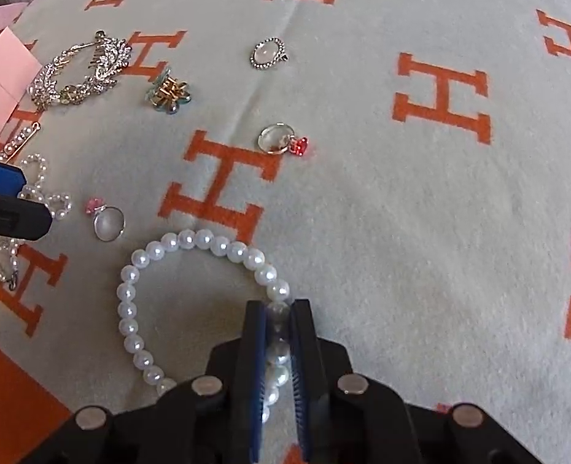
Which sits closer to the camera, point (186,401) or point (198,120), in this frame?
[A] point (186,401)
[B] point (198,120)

[A]

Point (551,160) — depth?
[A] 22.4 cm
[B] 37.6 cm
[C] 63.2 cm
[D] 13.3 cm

[D]

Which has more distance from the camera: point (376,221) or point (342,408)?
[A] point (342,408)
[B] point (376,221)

[B]

